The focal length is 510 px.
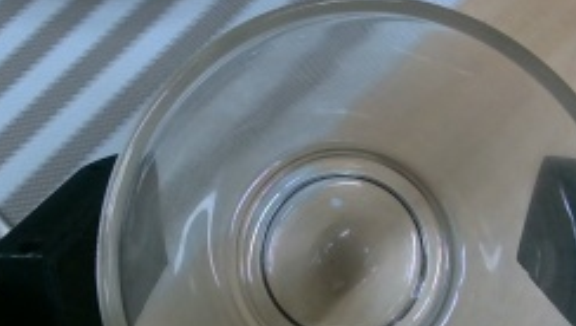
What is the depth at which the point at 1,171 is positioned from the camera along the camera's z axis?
0.660ft

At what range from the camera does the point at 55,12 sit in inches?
8.34

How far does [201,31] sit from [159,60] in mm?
20

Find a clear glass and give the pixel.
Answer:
[369, 225]

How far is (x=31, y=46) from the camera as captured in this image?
210 mm

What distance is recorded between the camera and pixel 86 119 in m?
0.203

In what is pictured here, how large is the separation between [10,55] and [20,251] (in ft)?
0.559

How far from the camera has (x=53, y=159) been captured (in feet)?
0.658

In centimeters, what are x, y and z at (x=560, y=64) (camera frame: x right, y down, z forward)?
(10.4, -3.7, 19.2)

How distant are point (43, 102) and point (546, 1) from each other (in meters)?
0.202

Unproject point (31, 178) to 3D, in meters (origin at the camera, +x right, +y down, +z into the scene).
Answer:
(-0.099, 0.006, 0.200)

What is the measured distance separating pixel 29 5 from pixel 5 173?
0.070 m

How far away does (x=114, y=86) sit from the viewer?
0.204 m

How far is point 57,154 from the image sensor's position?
0.658ft

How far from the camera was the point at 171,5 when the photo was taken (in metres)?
0.209
